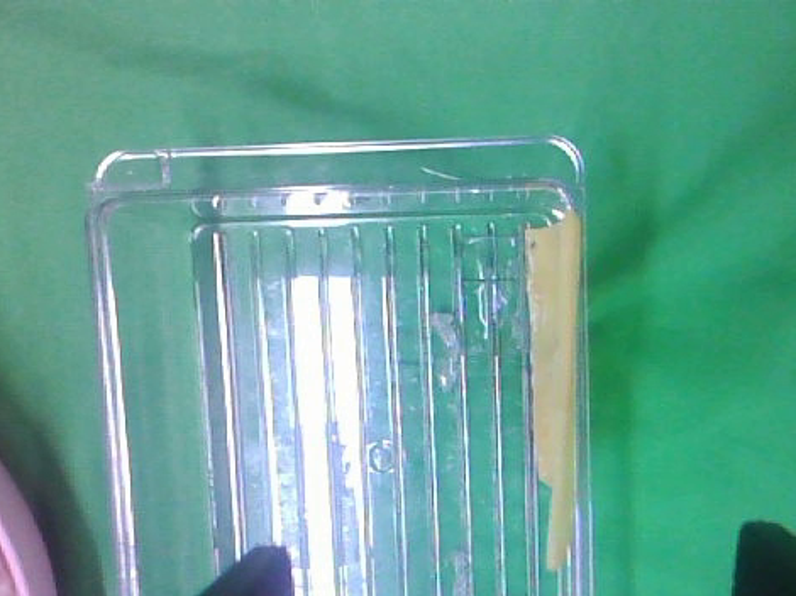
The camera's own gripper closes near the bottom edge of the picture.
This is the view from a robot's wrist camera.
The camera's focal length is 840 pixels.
- Would the tool's pointing direction hit within 20mm of the cheese seen at [552, 390]? (Y/N)
- N.
- Robot, how far forward along the tool axis is the cheese seen at [552, 390] from your fingertips?
- 146mm.
